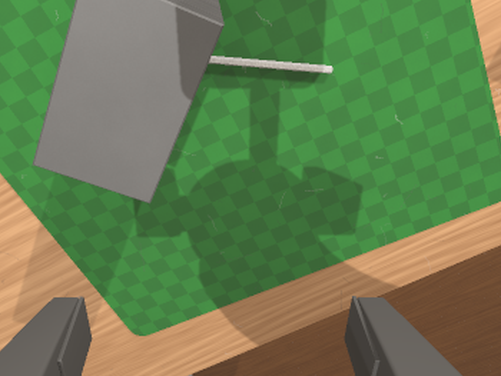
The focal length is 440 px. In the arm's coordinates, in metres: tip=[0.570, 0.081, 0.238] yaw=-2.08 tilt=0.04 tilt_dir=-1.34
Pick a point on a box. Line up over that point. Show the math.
Box: at (126, 76)
Spot straight below the gripper: (209, 110)
Gap right in the picture ≈ -0.035 m
Gap up in the picture ≈ 0.046 m
Picture right, in the arm's axes = (cos(yaw), sin(yaw)) = (cos(-2.08), sin(-2.08)) = (-0.487, -0.873)
Picture up, in the arm's axes = (-sin(yaw), cos(yaw)) = (0.873, -0.487)
Move = gap right × picture right + gap up × picture up = -0.035 × (-0.487, -0.873) + 0.046 × (0.873, -0.487) = (0.057, 0.008) m
Goal = tip + move = (0.570, 0.081) + (0.057, 0.008) = (0.627, 0.089) m
Distance to move = √(0.057² + 0.008²) = 0.058 m
Lined up before moving (within 0.02 m)? 0.058 ≥ 0.02, so no
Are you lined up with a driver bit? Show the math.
Driver bit: at (271, 65)
Spot straight below the gripper: (209, 110)
Gap right in the picture ≈ 0.035 m
Gap up in the picture ≈ 0.029 m
Picture right, in the arm's axes = (cos(yaw), sin(yaw)) = (cos(-2.08), sin(-2.08)) = (-0.487, -0.873)
Picture up, in the arm's axes = (-sin(yaw), cos(yaw)) = (0.873, -0.487)
Move = gap right × picture right + gap up × picture up = 0.035 × (-0.487, -0.873) + 0.029 × (0.873, -0.487) = (0.008, -0.045) m
Goal = tip + move = (0.570, 0.081) + (0.008, -0.045) = (0.578, 0.036) m
Distance to move = √(0.008² + (-0.045)²) = 0.046 m
Lined up (within 0.02 m)? 0.046 ≥ 0.02, so no
